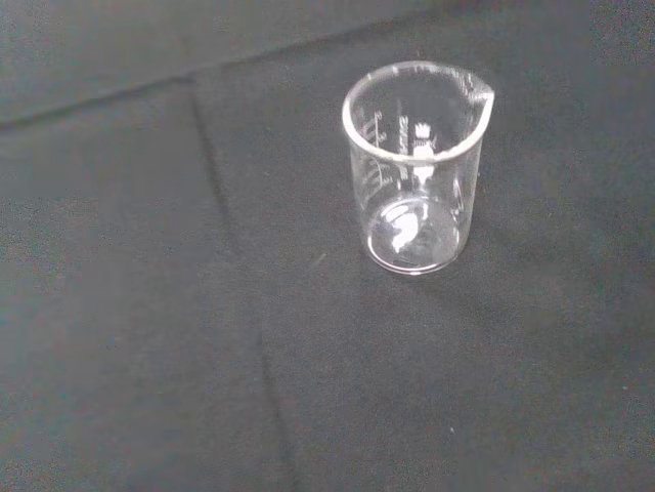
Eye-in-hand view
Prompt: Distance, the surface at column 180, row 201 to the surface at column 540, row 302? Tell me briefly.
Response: Around 23.6 cm, point to point.

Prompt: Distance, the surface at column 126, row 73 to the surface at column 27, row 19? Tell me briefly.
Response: Around 14.3 cm, point to point.

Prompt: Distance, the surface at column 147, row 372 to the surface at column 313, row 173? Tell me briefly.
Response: Around 16.7 cm, point to point.

